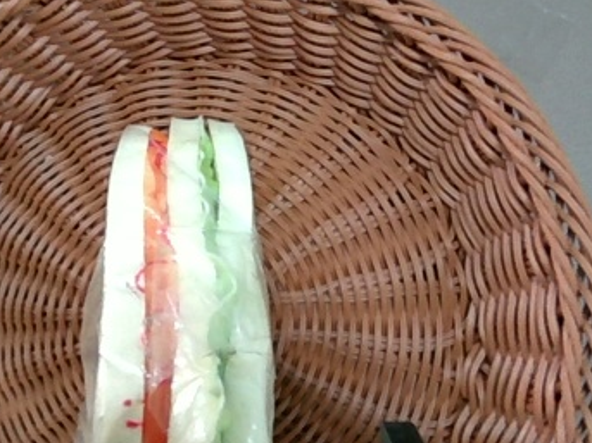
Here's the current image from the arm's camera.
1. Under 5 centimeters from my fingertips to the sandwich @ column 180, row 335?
Yes.
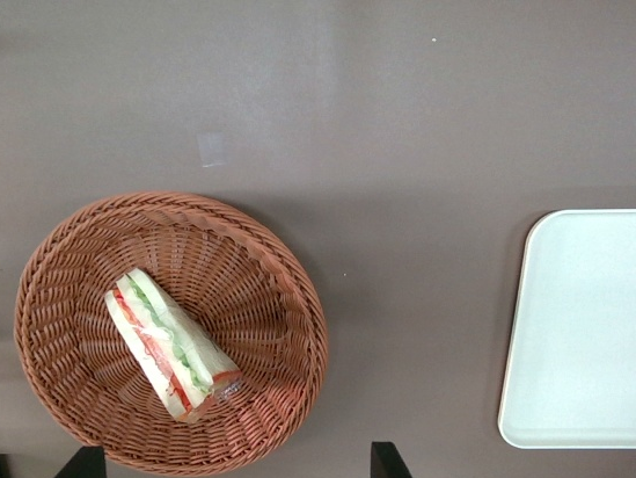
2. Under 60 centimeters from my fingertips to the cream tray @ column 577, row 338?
Yes.
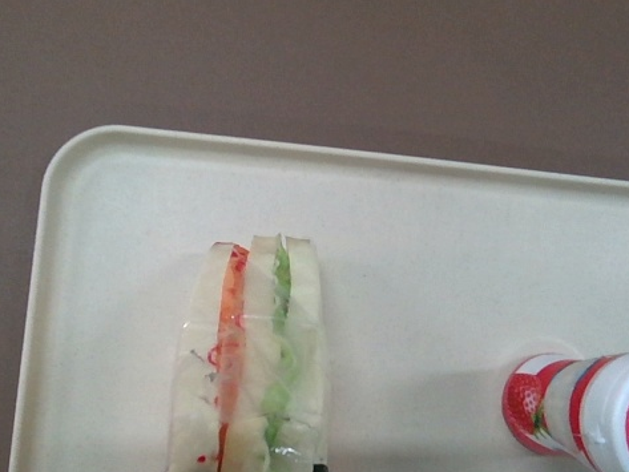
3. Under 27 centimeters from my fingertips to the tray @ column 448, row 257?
Yes.
